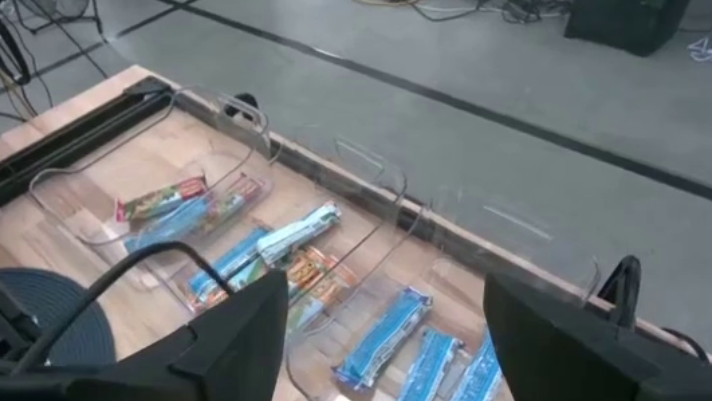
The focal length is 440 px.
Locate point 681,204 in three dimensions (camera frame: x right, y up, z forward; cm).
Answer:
(126.5, -1.6, 170.3)

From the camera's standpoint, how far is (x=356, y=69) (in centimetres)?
252.4

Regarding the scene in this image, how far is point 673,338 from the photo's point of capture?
417mm

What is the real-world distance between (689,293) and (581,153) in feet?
2.352

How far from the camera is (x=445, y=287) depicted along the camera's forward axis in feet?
1.621

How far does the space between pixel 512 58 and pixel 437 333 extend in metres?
2.392

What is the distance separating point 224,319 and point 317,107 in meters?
2.272

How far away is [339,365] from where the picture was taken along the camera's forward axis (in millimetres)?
432

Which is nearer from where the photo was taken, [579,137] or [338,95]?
[579,137]

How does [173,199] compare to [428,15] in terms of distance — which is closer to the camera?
[173,199]

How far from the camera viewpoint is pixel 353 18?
9.753 ft

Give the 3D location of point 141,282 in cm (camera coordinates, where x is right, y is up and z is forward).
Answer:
(-25.8, -9.8, 51.3)

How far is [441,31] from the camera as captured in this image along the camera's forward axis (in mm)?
2769

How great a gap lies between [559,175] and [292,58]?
166.7cm

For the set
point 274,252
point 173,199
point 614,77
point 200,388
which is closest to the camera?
point 200,388

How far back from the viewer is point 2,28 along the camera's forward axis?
1.132m

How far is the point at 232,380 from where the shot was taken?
67mm

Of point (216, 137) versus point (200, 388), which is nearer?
point (200, 388)

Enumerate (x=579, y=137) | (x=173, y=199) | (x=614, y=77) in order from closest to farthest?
(x=173, y=199) < (x=579, y=137) < (x=614, y=77)

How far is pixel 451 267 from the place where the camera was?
51.2 centimetres

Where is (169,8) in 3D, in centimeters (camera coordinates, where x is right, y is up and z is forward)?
(-142.8, 146.7, 332.0)

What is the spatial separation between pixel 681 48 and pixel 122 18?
3.712m

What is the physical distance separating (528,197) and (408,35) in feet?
4.834
